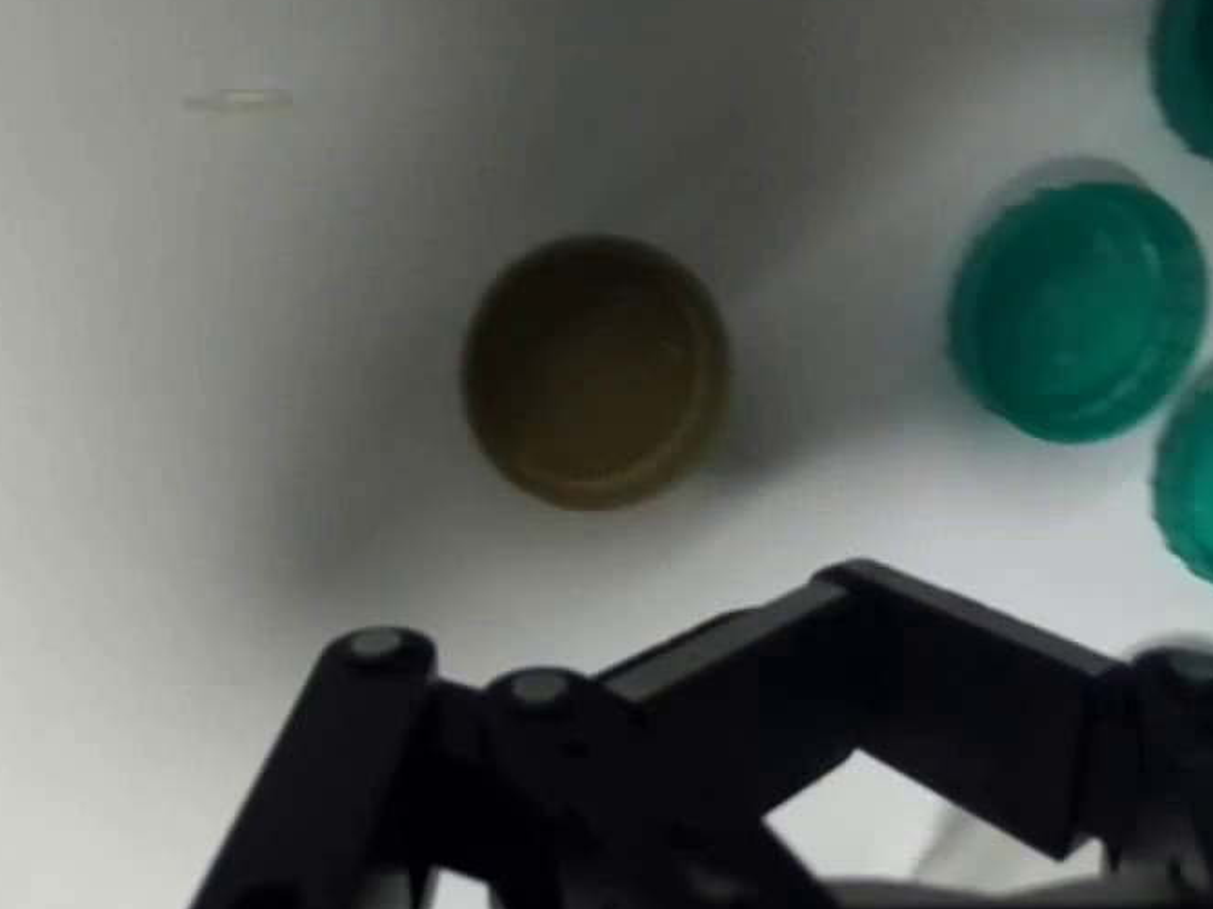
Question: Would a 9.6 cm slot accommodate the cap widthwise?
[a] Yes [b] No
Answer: [a] Yes

